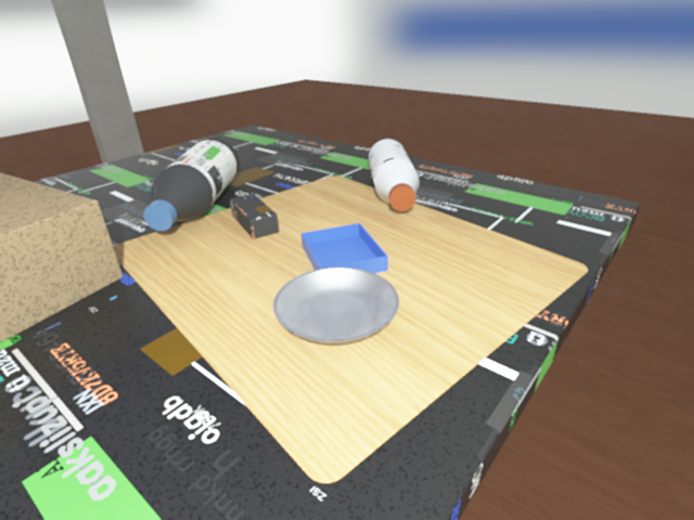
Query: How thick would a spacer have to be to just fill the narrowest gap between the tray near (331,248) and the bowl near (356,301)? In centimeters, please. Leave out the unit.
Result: 0.5
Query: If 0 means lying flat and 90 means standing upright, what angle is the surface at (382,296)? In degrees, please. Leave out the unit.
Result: 44
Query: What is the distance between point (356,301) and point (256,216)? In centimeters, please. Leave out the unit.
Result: 17.4
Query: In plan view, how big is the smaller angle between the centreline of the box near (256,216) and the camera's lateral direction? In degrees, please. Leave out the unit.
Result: 60
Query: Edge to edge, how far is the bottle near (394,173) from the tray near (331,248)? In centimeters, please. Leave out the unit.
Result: 5.1
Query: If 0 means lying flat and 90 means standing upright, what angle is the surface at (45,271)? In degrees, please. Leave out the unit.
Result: 90
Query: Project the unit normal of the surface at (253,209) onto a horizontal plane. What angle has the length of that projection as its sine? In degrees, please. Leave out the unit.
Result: 0
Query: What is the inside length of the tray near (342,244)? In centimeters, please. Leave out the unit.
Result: 7.5
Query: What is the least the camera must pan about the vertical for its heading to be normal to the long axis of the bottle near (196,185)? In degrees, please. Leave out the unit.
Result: 87
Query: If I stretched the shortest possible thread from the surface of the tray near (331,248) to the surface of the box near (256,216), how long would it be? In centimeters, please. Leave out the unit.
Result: 4.4
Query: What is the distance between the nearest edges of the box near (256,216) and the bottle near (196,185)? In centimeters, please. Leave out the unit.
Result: 2.0
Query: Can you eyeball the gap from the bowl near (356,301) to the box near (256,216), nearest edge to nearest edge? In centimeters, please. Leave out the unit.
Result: 12.3
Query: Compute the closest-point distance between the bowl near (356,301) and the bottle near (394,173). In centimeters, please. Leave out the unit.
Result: 14.2
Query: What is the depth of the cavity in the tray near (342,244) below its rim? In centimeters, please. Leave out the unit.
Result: 1.4
